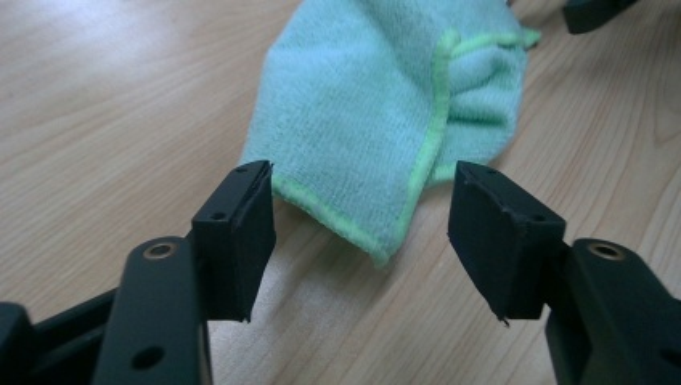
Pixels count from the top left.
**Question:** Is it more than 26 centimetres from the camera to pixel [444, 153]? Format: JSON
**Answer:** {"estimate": false}

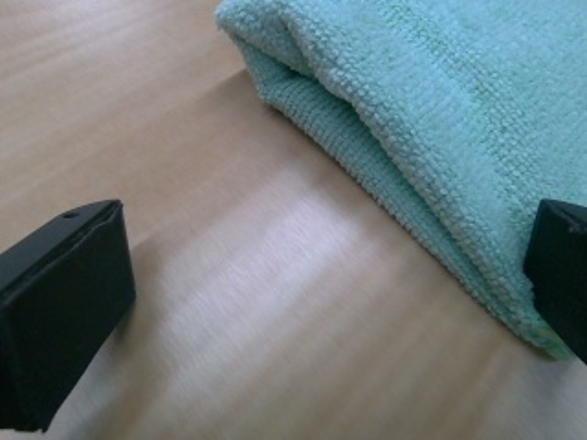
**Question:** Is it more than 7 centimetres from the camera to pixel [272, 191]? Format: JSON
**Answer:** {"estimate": true}

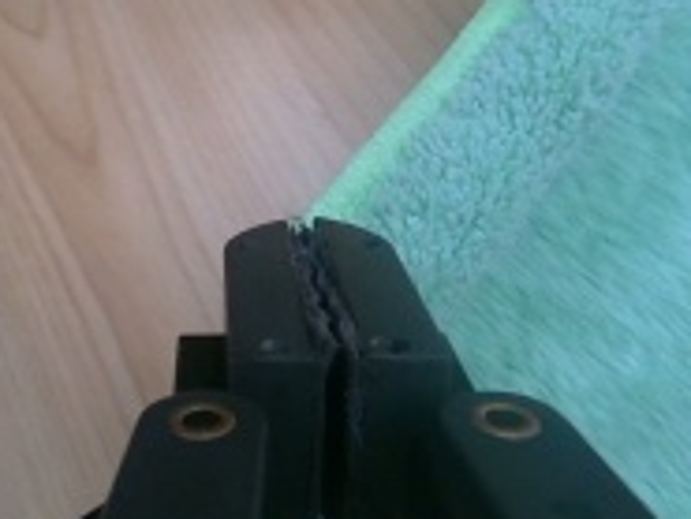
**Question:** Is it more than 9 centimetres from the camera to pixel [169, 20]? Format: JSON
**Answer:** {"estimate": true}

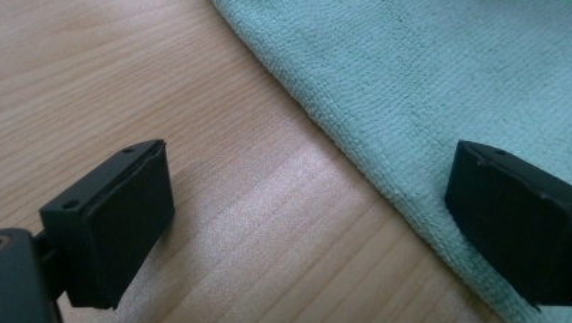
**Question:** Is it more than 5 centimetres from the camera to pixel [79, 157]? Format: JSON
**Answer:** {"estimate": true}

